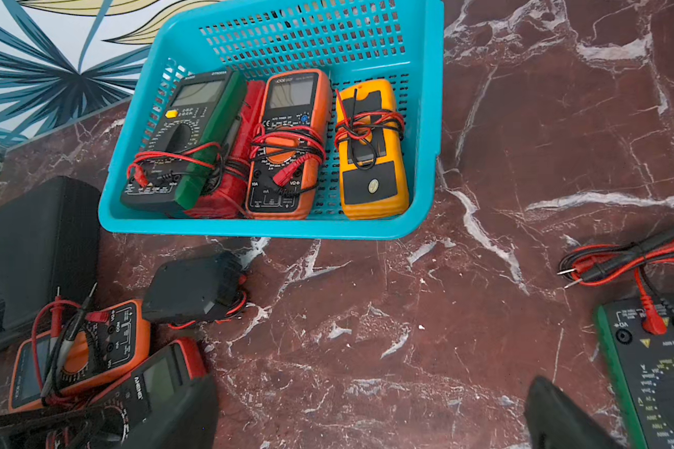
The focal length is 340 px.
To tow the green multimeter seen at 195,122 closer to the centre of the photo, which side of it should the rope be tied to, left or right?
right

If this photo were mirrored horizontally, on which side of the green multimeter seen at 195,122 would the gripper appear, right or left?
left

